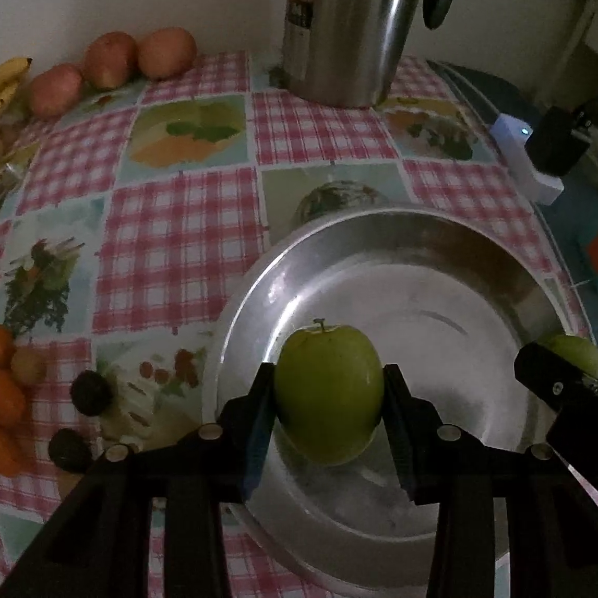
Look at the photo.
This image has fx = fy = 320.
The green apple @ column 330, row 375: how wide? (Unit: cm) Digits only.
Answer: 3.5
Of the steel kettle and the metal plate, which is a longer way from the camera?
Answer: steel kettle
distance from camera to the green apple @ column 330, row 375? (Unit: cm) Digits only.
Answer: 9.4
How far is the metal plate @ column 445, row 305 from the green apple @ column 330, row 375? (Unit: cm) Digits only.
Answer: 14.0
